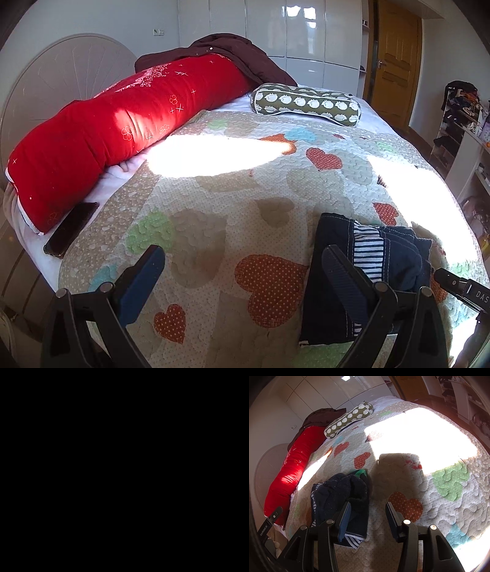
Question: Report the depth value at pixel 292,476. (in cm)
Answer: 50.2 cm

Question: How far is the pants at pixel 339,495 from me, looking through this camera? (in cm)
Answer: 14.7 cm

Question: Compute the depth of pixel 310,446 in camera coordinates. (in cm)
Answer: 64.2 cm

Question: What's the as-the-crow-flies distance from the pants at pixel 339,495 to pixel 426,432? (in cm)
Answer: 24.5 cm

